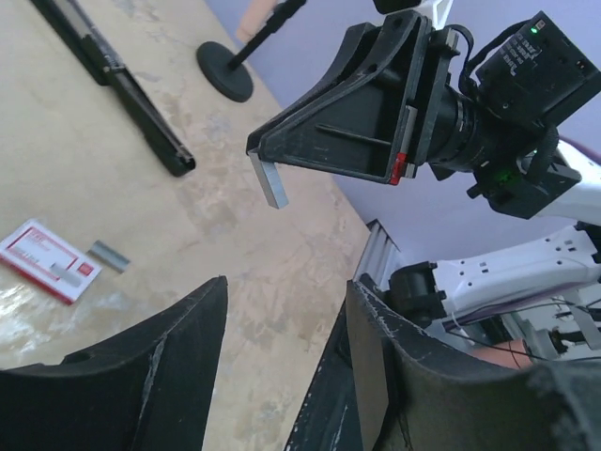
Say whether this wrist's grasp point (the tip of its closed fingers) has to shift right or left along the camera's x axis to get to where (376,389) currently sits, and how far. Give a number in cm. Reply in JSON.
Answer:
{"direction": "right", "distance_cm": 2.6}

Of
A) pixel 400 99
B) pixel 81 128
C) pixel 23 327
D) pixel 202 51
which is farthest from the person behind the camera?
pixel 202 51

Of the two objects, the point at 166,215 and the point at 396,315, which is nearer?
the point at 396,315

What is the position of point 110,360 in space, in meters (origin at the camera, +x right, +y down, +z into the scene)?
(-0.038, 0.026, 0.070)

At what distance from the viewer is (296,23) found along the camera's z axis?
2.292 feet

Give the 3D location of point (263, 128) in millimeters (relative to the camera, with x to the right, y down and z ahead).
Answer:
(-25, -57, 209)

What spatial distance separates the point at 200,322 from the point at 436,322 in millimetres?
810

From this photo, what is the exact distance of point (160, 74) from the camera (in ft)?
1.678

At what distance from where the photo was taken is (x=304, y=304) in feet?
1.747

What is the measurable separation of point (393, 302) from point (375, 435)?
0.473m

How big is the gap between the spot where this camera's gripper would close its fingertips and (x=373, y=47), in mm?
159

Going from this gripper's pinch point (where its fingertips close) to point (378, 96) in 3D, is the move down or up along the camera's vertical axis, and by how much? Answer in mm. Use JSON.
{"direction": "up", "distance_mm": 104}

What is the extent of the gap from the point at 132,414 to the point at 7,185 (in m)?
0.332

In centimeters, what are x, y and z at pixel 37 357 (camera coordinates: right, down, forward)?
(-20.0, 9.6, 26.9)

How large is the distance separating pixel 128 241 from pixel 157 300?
0.214ft

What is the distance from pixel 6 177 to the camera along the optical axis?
1.003 feet

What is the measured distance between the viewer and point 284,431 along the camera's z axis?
407 millimetres

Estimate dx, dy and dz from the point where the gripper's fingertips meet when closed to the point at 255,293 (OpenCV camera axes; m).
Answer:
(-0.056, 0.059, 0.320)

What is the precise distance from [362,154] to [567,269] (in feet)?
1.261

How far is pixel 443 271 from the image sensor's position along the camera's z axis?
52.3cm

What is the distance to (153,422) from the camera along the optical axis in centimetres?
7.5

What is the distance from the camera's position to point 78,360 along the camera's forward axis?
0.070 metres

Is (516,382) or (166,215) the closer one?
(516,382)

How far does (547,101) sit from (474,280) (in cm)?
30.6

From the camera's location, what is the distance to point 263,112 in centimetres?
68.9

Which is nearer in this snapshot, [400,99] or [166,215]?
[400,99]

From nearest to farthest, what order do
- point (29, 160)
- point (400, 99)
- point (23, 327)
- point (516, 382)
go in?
point (516, 382)
point (400, 99)
point (23, 327)
point (29, 160)
